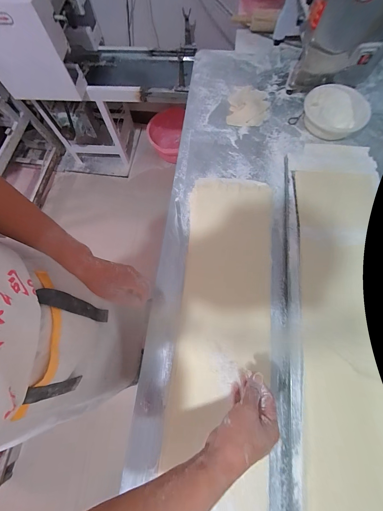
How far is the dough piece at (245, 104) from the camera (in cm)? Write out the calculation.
Endpoints: (229, 106), (269, 106)
Actual size ≈ 14.1 cm
Size in the image = 269 - 229 = 40 px
Focal length ≈ 210 px
Depth = focal length * actual size / size in the image = 210 * 14.1 / 40 = 74.0 cm
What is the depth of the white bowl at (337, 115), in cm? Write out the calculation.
Endpoints: (303, 112), (371, 112)
Actual size ≈ 22.0 cm
Size in the image = 371 - 303 = 68 px
Depth = focal length * actual size / size in the image = 210 * 22.0 / 68 = 67.9 cm
